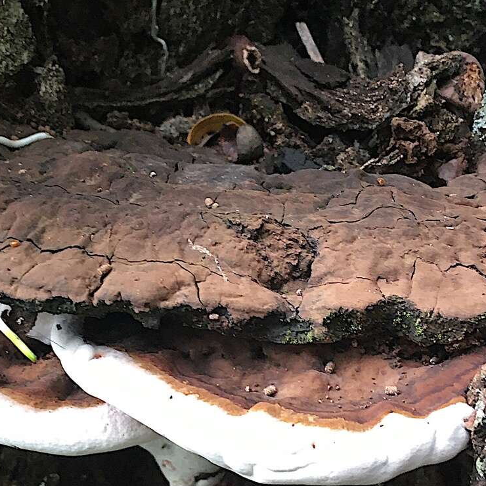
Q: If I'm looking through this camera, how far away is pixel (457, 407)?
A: 0.268 m
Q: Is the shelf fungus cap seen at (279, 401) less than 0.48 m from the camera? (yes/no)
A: yes
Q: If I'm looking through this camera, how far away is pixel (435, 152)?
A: 0.377 m
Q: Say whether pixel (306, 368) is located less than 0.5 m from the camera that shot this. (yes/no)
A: yes
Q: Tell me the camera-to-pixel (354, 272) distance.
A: 0.285 m
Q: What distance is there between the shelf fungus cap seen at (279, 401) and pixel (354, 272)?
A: 0.044 m
